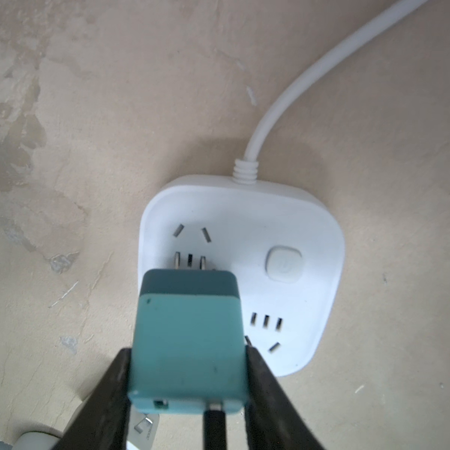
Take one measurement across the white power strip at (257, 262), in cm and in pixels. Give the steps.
Physical span ≈ 9.9 cm
Edge pixels: (153, 197), (331, 308)
Apparent span = √((331 - 153)² + (308 - 197)²) = 210 px
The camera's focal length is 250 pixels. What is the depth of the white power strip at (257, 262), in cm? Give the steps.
Depth = focal length × physical span / apparent span = 250 × 9.9 / 210 = 11.8 cm
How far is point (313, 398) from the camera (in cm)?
17.7
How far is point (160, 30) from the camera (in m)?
0.12
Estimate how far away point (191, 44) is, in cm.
12.3
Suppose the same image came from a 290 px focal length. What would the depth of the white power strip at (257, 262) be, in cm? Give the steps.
Depth = focal length × physical span / apparent span = 290 × 9.9 / 210 = 13.7 cm
